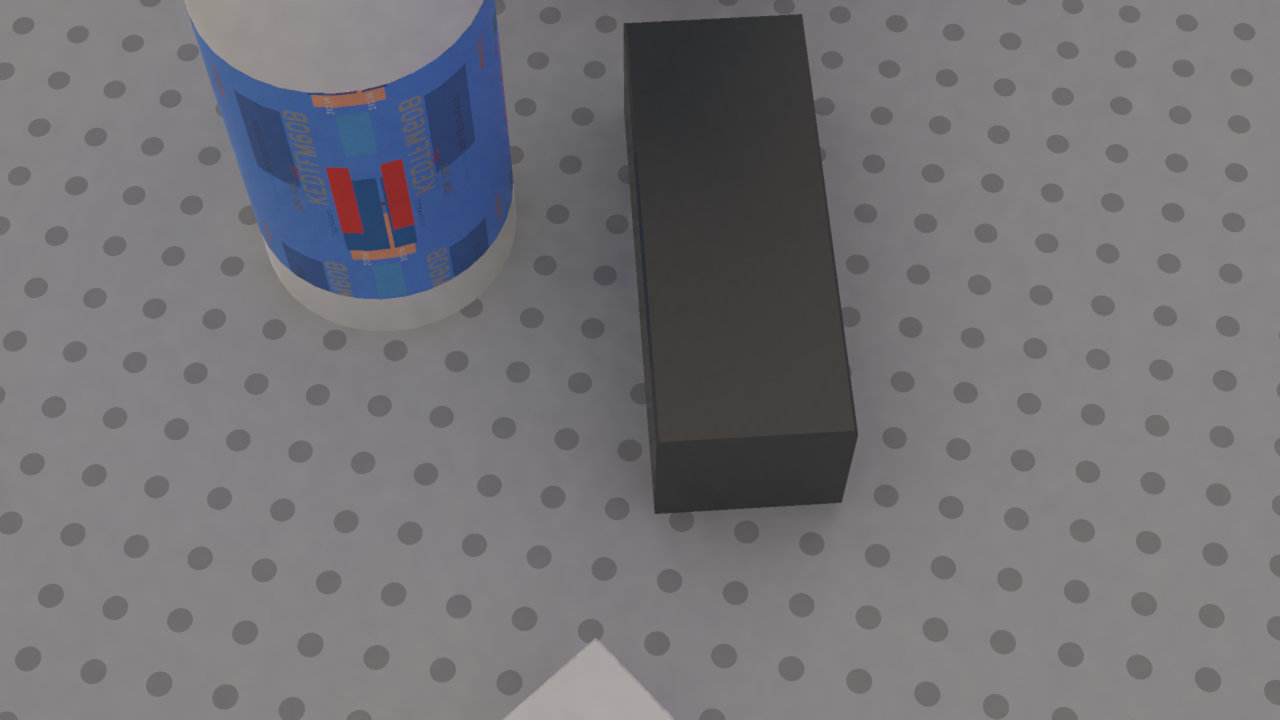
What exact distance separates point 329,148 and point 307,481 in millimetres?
84

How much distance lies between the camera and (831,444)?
384 mm

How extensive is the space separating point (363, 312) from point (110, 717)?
0.10m

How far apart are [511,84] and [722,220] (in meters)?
0.09

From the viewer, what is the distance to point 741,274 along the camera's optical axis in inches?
15.63

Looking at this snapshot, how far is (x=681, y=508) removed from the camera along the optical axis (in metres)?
0.41

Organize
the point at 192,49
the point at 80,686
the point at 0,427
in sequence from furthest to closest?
the point at 192,49
the point at 0,427
the point at 80,686

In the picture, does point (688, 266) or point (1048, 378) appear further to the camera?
point (1048, 378)

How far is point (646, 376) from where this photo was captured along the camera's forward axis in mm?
411

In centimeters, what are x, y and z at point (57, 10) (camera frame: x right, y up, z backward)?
(-14.6, 8.8, -47.3)

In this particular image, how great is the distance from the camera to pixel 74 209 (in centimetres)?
44.6

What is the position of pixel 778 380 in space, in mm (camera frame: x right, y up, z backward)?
(28, -4, -385)

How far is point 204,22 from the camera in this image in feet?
1.14

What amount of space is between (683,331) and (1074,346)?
0.10 m

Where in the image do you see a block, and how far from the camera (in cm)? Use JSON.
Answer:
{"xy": [735, 267], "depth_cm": 39.8}

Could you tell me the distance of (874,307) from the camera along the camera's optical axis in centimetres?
43.4

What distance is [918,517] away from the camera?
410 mm

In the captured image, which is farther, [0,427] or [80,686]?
[0,427]
